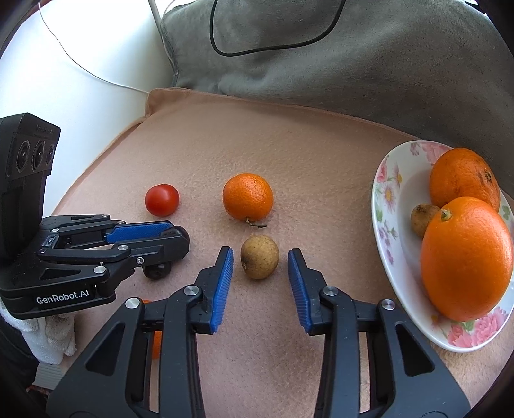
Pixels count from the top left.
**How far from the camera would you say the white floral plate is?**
123 millimeters

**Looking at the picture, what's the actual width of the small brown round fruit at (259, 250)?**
23 millimeters

